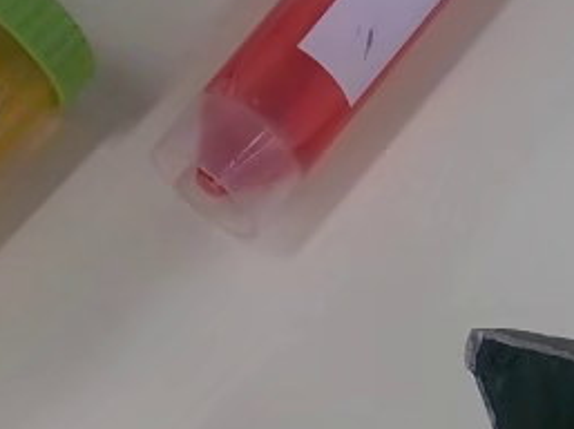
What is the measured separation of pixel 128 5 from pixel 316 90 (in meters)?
0.050

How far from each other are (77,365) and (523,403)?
0.107m

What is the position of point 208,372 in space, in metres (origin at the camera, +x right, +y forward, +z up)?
(-0.016, 0.183, -0.033)

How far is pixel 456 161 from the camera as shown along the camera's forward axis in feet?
0.682

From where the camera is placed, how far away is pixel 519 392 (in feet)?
0.320

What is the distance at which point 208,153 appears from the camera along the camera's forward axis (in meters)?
0.184

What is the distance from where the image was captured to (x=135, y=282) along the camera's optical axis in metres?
0.186

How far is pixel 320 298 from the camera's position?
0.632 ft

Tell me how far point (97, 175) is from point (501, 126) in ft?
0.302

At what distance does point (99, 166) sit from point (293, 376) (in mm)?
62

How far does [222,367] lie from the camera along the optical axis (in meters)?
0.184

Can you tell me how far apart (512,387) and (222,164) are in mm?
98

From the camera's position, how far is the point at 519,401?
0.320 ft

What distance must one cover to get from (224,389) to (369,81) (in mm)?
74

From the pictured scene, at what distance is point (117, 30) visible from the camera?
202 millimetres

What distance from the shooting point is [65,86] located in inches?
7.17

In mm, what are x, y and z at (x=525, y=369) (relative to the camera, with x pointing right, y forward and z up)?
(24, 96, -16)

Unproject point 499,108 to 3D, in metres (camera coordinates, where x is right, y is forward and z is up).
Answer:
(0.047, 0.213, 0.024)
